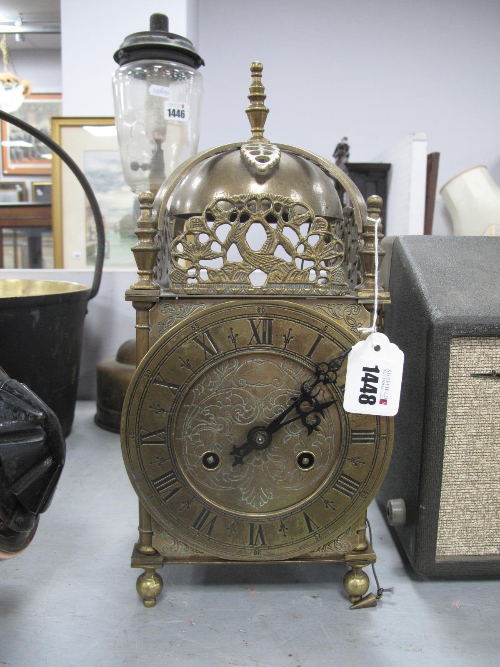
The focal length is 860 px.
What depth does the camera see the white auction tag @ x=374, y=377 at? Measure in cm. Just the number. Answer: 56.5
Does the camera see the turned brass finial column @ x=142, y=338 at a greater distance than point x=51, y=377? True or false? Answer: false
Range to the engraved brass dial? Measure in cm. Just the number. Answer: 57.9
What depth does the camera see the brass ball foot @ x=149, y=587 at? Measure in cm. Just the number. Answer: 58.3
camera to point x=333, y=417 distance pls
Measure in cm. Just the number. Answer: 57.9
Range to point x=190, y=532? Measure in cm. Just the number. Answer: 58.1
